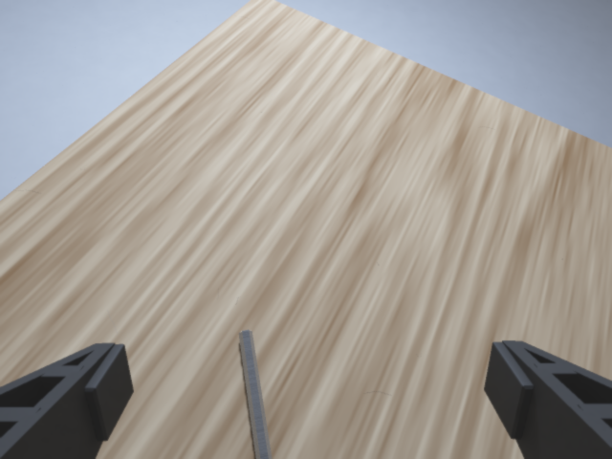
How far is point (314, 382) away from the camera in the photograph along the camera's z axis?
22.3cm

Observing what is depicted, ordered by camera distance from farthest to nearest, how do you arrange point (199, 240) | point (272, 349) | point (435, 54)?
1. point (435, 54)
2. point (199, 240)
3. point (272, 349)

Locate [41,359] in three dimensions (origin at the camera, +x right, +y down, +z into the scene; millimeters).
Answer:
(-134, 66, 211)

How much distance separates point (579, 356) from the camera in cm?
25.1

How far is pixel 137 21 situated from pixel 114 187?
1.396 metres

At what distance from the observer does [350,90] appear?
353mm

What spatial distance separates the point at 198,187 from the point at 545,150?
28.2 cm

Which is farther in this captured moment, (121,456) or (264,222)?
(264,222)

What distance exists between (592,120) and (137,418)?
1.717 metres

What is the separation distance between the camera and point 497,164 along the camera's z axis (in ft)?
1.079

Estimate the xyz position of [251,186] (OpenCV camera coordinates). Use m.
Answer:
(-0.038, -0.029, 0.285)

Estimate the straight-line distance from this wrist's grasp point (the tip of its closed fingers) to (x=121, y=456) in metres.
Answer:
0.145

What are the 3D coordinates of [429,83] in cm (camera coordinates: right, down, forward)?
(11.1, -13.1, 37.2)

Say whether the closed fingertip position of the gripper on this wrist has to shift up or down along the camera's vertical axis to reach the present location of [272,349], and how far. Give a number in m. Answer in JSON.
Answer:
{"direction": "down", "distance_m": 0.033}

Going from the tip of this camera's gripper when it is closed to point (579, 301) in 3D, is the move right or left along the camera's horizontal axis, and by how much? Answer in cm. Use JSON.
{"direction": "right", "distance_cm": 17.9}

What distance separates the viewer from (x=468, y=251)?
11.06 inches

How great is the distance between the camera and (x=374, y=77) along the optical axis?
36.6 cm

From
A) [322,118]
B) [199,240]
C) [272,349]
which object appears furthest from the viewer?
[322,118]

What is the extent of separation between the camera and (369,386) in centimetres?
22.5

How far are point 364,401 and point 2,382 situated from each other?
7.15 inches

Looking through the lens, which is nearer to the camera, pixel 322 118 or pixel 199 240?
pixel 199 240

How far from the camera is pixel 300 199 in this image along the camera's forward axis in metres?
0.286

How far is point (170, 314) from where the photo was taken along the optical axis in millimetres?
232

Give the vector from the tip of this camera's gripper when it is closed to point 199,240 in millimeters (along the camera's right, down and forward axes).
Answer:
(-67, -27, 157)

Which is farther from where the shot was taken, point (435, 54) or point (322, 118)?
point (435, 54)

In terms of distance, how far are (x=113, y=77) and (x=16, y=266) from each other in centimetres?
119.8

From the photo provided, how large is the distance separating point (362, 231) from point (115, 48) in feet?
4.449
